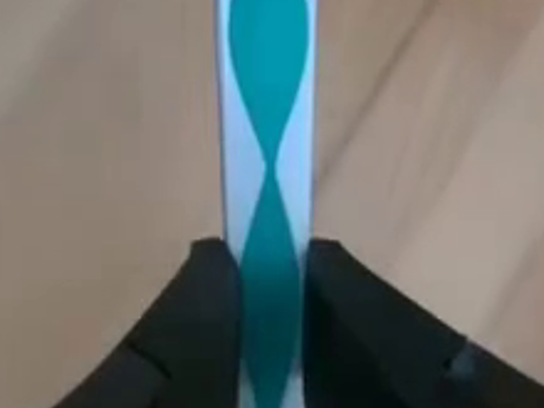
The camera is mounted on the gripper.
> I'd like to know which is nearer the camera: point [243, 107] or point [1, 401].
Point [243, 107].
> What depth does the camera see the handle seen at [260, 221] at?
Around 0.111 metres.
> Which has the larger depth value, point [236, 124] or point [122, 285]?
Point [122, 285].
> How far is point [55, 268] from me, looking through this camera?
Around 0.165 metres.
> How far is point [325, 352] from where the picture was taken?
Around 0.087 metres.
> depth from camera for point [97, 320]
Around 0.167 metres.
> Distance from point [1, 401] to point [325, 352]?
Around 0.099 metres.
